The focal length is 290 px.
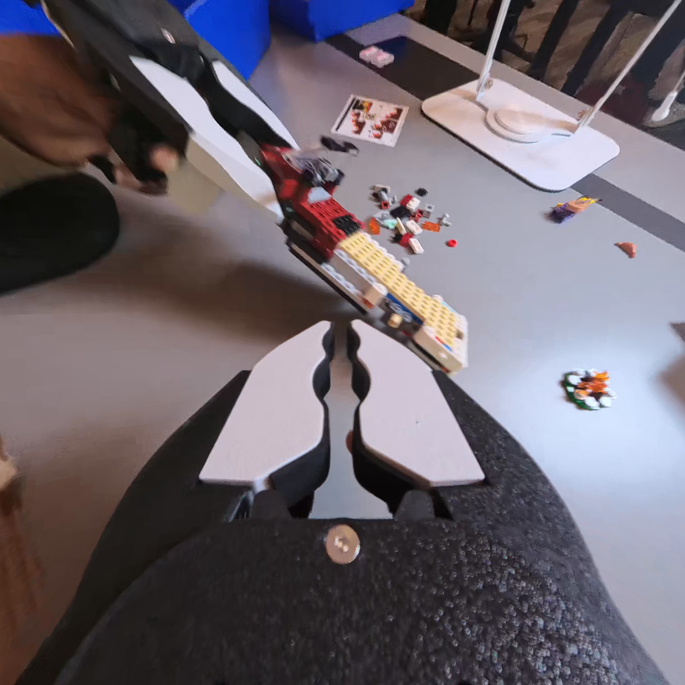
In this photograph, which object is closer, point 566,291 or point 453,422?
point 453,422

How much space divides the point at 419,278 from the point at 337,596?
253 mm

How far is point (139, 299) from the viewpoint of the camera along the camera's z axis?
0.797ft

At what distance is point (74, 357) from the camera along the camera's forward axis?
0.217m

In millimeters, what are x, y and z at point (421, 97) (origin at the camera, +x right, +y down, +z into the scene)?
(115, -355, 417)

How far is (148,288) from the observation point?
24.8 centimetres

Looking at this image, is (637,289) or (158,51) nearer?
(158,51)

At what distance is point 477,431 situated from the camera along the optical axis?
0.075 m

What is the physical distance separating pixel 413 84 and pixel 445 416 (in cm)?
54.8

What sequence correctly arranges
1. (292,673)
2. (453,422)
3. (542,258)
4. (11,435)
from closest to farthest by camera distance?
(292,673) → (453,422) → (11,435) → (542,258)

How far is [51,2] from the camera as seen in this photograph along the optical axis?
0.407 ft

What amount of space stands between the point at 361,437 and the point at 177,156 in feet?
0.600

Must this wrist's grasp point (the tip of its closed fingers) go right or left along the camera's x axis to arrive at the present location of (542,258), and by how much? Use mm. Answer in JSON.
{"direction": "right", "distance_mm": 197}

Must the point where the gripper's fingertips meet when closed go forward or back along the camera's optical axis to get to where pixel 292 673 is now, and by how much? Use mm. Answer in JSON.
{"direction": "back", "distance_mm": 107}

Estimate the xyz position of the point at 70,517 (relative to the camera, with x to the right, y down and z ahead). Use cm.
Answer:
(-16.3, 10.4, 17.2)

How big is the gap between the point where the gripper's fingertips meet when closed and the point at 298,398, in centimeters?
6.6

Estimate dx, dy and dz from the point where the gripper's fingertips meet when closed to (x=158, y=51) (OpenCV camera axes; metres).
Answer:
(-0.097, -0.146, 0.008)

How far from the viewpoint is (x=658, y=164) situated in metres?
0.365

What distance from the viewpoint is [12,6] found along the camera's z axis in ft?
0.977

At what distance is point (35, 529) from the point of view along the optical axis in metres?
0.168

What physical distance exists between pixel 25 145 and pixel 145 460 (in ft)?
0.691

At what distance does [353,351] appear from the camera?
0.123 metres

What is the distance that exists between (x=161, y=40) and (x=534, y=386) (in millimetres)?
319

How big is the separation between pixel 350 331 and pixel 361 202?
24.1cm

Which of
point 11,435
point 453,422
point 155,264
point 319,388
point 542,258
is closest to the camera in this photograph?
point 453,422

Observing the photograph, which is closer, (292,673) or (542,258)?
(292,673)

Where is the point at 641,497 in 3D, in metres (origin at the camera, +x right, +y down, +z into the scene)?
(0.196, 0.102, 0.189)
